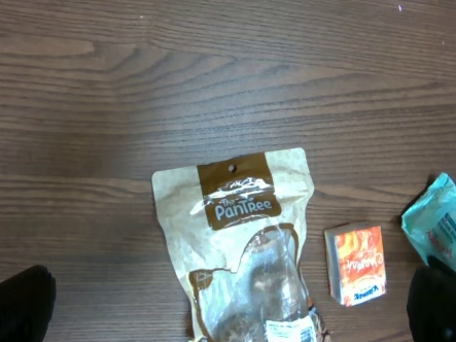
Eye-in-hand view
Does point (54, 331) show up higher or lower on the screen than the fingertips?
lower

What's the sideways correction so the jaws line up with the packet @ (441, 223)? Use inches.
9.0 right

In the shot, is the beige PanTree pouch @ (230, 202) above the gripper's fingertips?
yes

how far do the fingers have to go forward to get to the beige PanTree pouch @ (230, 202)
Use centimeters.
19.1

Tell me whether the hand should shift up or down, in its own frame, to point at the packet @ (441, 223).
down

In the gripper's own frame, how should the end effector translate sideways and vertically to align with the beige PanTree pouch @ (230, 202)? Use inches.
0.2 right, 3.6 down

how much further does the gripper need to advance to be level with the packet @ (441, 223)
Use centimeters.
21.9

